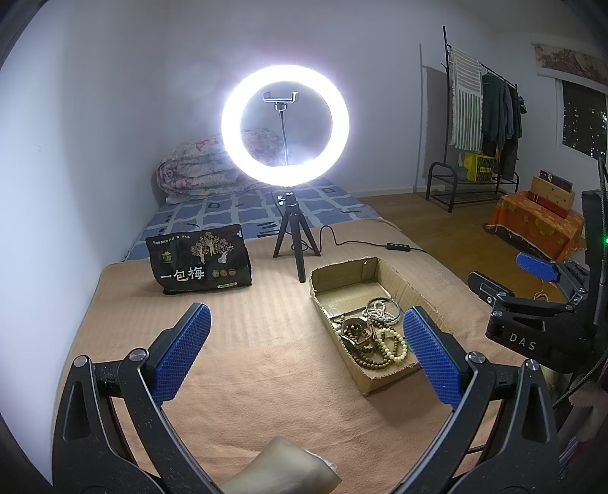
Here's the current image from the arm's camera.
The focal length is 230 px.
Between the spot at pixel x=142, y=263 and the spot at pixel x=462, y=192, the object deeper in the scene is the spot at pixel x=462, y=192.
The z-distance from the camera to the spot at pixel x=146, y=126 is 91.8 cm.
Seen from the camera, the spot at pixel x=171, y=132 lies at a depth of 127.3 cm.
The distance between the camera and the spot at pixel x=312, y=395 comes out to 29.3 cm.
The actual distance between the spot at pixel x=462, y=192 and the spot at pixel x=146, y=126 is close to 281.7 cm.
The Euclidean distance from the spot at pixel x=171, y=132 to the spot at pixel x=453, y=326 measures 174.8 cm.
